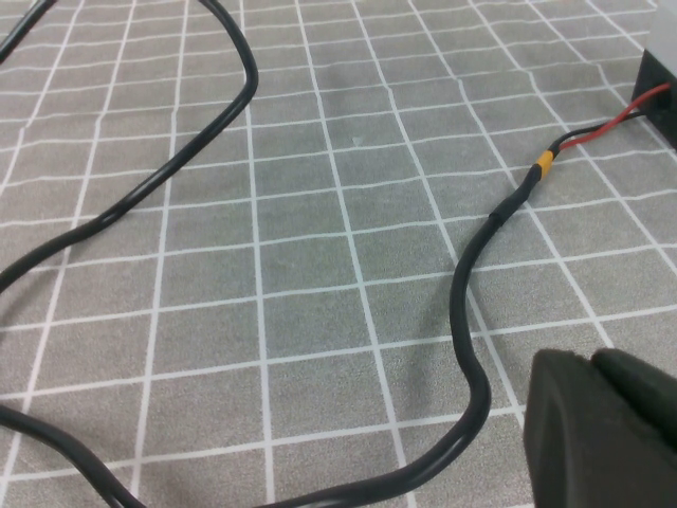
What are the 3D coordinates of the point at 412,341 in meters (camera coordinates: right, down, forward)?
(0.030, 0.035, 0.275)

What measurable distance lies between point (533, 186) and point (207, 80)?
243mm

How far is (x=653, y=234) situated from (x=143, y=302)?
0.24 metres

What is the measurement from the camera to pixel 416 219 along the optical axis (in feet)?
1.09

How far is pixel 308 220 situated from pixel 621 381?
0.814ft

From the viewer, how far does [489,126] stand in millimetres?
388

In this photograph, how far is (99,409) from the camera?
26.8 centimetres

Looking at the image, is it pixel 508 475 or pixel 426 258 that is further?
pixel 426 258

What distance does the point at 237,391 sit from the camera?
266 mm

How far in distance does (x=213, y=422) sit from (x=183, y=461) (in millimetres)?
18

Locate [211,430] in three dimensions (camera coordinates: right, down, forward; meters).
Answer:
(-0.051, 0.067, 0.254)

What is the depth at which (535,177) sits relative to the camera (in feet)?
1.12

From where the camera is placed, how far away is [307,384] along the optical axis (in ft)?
0.87

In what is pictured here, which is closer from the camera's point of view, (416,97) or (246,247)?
(246,247)

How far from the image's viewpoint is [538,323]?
276 mm

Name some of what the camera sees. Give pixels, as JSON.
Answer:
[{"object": "cable", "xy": [459, 319]}]

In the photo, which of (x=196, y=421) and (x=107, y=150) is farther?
(x=107, y=150)

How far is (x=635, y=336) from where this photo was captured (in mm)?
266
